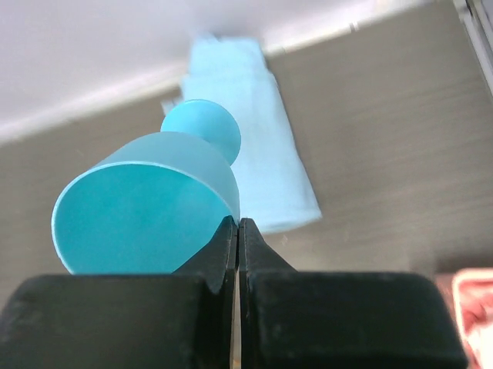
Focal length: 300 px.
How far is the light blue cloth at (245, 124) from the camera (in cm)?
46.4
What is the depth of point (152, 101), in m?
0.561
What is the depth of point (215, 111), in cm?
20.2
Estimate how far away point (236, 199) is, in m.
0.148
